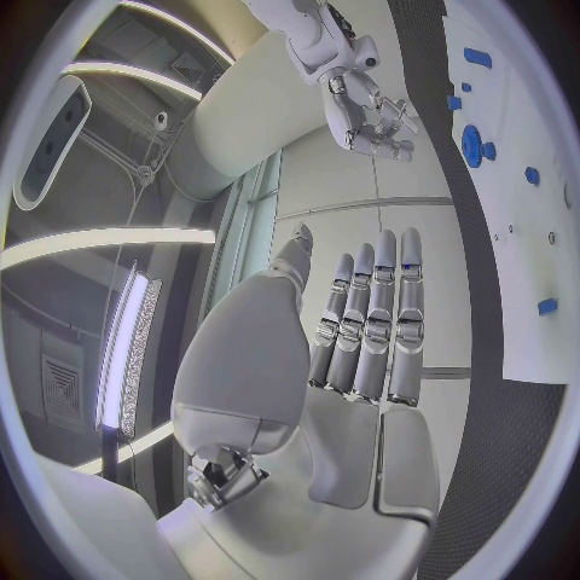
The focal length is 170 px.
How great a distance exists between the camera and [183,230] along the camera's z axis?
1.18 m

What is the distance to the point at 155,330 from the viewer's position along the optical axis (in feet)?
4.41

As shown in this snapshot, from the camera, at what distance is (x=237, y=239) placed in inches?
78.29

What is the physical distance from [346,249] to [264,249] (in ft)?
3.54

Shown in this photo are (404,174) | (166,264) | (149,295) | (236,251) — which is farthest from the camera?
(236,251)

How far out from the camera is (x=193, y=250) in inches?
65.07

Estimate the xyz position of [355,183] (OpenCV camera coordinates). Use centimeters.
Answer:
(46.0, -63.4, 102.9)

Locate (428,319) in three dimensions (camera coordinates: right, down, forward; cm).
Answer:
(75.0, 12.2, 70.8)

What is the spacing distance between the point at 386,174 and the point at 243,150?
3.907 ft

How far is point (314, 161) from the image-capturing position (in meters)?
1.24

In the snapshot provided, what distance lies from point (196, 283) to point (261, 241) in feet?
2.79

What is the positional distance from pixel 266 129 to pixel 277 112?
15.8 cm

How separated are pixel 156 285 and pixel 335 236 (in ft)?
3.31

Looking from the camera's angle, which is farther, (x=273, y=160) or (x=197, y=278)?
(x=273, y=160)

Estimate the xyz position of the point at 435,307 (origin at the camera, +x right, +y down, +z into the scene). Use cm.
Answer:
(79.4, 6.9, 69.4)

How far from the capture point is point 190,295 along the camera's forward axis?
65.45 inches

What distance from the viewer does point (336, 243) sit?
3.423 ft

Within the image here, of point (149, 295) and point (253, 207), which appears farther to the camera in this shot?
point (253, 207)

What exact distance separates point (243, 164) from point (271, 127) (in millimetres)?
437

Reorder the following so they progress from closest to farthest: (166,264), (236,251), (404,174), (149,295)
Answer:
(149,295) → (404,174) → (166,264) → (236,251)

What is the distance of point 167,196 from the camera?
1.30 m

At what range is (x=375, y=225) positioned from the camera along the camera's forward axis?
3.042ft
